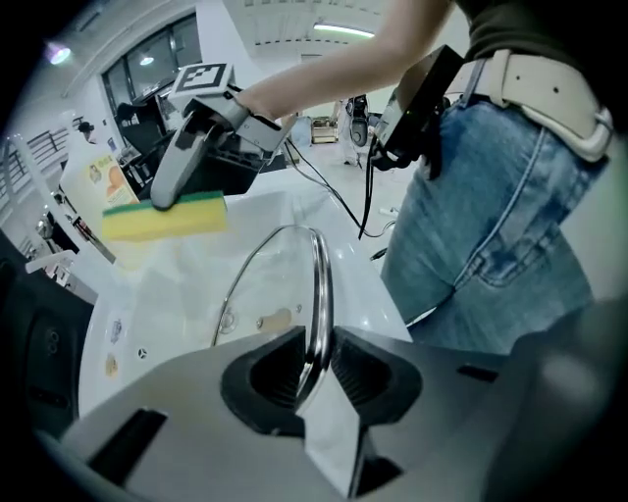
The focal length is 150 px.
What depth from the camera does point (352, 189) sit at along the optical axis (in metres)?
1.58

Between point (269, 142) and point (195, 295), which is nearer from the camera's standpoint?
point (269, 142)

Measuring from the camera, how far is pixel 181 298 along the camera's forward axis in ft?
0.82

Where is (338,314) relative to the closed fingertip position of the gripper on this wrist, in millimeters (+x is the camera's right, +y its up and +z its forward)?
(13, -7, 25)

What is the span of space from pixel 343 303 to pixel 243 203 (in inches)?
11.38

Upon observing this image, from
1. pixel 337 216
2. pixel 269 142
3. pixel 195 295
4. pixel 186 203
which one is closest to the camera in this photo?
pixel 186 203

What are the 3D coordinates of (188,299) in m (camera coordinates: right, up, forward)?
(-0.290, -0.110, 0.269)

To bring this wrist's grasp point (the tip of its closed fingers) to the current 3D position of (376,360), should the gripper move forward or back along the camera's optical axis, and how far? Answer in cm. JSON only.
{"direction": "back", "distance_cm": 5.2}

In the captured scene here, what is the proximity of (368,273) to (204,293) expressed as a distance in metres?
0.37

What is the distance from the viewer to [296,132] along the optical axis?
2.29m

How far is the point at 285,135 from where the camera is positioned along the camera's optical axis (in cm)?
14.3

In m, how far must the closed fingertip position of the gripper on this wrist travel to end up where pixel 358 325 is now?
0.04

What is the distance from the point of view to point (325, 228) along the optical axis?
8.08 inches

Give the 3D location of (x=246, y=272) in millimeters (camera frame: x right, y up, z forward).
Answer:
(-172, -51, 349)

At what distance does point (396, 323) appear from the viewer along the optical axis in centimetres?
11.3

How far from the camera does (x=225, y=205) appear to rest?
13.2cm

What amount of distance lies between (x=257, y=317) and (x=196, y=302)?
15.7cm

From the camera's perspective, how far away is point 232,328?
272 mm

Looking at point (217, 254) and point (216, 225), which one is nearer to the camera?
point (216, 225)

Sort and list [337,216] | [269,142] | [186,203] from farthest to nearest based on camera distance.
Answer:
[337,216] → [269,142] → [186,203]

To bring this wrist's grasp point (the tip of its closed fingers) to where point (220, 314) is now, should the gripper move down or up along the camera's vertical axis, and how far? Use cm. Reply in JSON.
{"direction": "down", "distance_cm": 9.1}

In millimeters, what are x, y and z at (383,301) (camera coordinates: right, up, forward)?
(63, -47, 128)

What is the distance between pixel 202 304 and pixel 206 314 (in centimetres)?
2.6

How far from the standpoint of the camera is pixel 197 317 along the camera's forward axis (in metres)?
0.27

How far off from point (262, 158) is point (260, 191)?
15.0cm

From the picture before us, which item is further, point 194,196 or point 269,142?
point 269,142

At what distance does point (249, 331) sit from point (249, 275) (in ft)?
0.44
